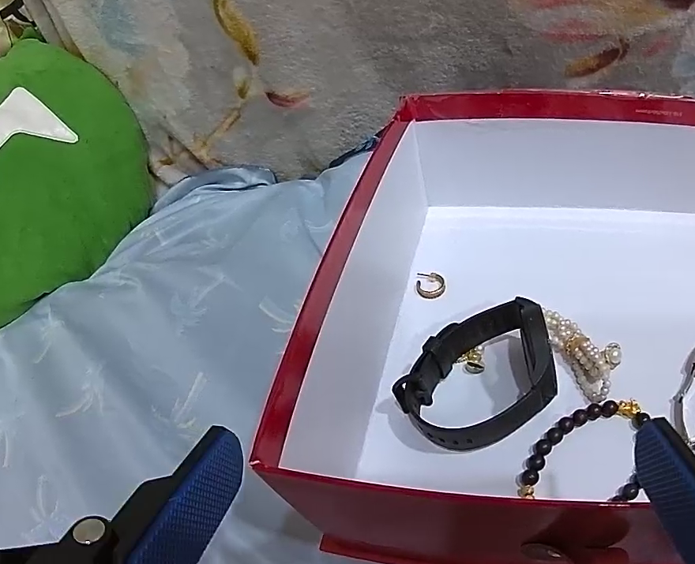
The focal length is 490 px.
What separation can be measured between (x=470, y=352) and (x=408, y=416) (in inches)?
1.98

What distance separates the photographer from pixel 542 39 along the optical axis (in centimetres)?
31.1

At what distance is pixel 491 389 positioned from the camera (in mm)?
234

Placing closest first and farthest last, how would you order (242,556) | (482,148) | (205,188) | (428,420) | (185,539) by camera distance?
(185,539), (242,556), (428,420), (482,148), (205,188)

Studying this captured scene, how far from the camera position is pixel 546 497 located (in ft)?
0.61

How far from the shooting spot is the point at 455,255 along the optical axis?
1.013 ft

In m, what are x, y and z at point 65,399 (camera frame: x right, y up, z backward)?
(-0.208, -0.082, -0.302)

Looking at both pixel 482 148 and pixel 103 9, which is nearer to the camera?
pixel 482 148

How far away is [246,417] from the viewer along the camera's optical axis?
26.6cm

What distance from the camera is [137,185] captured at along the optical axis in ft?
1.56

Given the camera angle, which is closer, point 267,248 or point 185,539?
point 185,539

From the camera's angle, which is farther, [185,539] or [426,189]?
[426,189]

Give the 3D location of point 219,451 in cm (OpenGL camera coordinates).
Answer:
(-2.9, -3.6, -10.0)

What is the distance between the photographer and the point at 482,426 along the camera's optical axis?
0.650ft

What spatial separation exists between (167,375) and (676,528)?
295mm

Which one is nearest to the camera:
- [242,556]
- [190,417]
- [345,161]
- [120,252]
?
[242,556]

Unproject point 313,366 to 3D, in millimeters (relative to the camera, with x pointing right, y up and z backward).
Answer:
(-13, -31, -181)

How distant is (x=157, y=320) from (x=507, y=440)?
25.6cm

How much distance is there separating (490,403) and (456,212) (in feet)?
0.51

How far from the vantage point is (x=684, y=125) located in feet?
0.77

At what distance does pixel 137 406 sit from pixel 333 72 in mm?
294

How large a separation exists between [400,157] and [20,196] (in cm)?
36.4

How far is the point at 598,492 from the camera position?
181 millimetres
